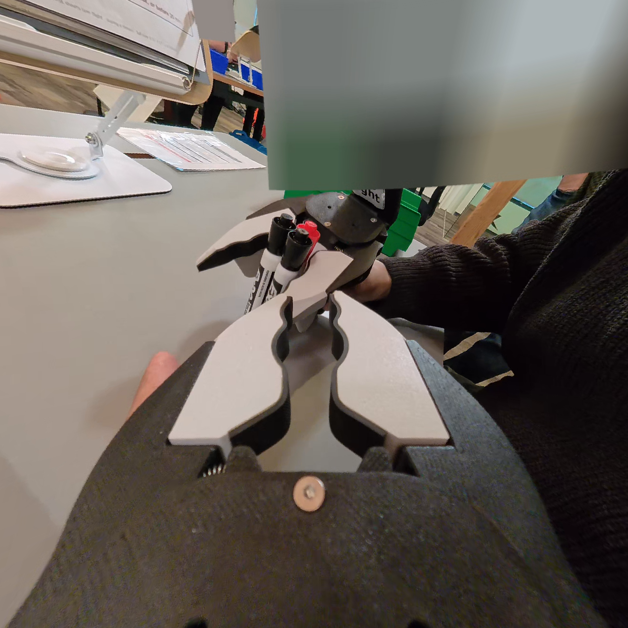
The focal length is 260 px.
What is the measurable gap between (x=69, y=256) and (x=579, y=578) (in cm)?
45.0

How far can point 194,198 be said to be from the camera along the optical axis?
421 mm

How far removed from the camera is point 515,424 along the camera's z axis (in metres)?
0.24

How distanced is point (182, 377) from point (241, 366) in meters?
0.02

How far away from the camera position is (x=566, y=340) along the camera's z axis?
20.0 centimetres

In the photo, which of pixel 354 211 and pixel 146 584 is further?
pixel 354 211

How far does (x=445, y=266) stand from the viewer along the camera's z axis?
31.2 centimetres

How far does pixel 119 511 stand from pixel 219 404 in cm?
2.8

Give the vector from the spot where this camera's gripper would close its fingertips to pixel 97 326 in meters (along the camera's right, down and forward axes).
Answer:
(-0.166, 0.018, 0.059)

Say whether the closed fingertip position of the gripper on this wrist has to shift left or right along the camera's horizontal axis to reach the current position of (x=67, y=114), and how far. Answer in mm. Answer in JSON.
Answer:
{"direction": "left", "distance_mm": 432}

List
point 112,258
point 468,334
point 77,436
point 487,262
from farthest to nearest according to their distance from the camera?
point 468,334, point 487,262, point 112,258, point 77,436

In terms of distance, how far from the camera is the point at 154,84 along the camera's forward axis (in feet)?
0.95

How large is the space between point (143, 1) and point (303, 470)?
46.2 centimetres

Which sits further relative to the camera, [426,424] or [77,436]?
[77,436]

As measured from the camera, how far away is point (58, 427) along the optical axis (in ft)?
0.49

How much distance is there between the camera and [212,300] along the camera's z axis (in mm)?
270

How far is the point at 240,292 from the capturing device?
29.5 cm

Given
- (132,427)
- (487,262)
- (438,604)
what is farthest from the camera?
(487,262)

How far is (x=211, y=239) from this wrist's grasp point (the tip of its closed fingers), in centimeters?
26.3

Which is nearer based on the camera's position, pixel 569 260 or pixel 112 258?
pixel 569 260

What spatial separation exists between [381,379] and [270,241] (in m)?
0.14

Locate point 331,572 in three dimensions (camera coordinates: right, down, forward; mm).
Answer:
(3, 40, 41)

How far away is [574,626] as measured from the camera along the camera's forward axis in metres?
0.04

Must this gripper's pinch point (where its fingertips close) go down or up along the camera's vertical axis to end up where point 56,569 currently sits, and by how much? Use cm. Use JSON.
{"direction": "down", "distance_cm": 5.2}

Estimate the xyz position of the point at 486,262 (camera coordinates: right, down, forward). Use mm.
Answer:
(209, -62, 320)

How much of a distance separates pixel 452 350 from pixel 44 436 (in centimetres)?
195.4

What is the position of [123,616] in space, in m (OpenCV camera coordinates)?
(-0.027, 0.043, 0.037)
